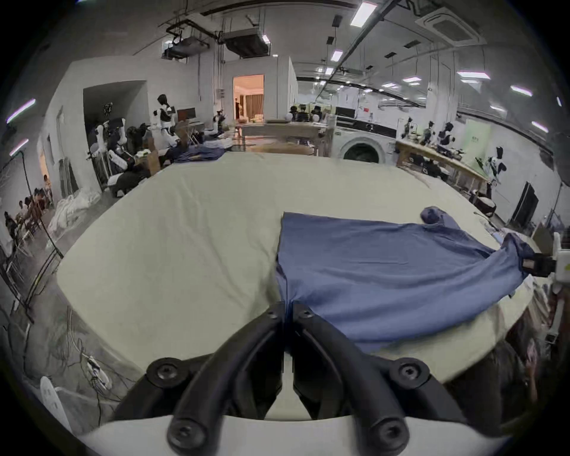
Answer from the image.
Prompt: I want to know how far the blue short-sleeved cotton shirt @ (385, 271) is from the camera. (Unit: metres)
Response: The depth is 0.227 m.

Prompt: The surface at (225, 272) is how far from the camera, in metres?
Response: 0.281 m.

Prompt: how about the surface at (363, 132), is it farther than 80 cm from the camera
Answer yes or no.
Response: Yes.

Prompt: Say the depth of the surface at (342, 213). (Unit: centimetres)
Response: Maybe 44.6 cm.

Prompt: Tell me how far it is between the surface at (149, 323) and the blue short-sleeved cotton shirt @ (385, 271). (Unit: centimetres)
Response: It comes to 38.6 cm.

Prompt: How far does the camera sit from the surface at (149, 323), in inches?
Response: 7.3 in.

